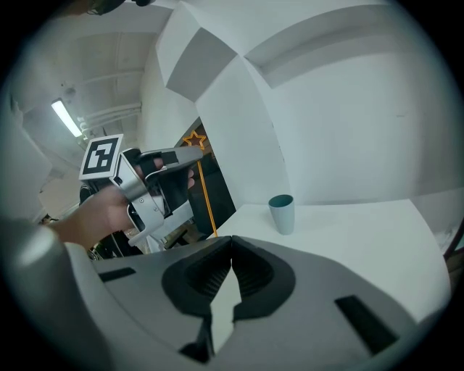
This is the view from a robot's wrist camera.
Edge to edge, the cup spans 6.5 centimetres.
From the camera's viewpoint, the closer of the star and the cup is the star.
